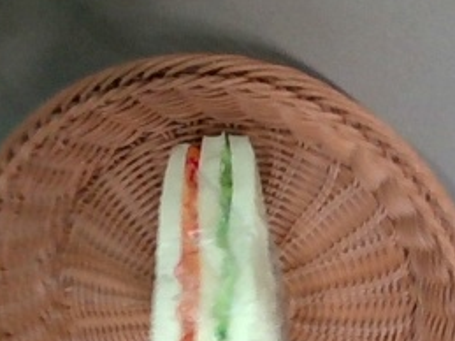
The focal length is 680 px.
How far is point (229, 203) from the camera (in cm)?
34.1
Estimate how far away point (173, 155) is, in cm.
36.8
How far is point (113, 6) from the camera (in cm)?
38.0
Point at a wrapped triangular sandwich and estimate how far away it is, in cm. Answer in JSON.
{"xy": [215, 278], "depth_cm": 31.7}
